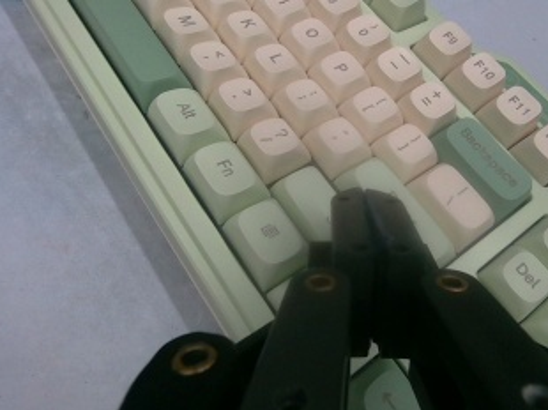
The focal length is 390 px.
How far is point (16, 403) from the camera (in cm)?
9.8
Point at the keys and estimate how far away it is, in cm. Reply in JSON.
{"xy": [312, 80], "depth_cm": 13.3}
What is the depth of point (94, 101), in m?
0.123
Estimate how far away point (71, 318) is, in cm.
11.0
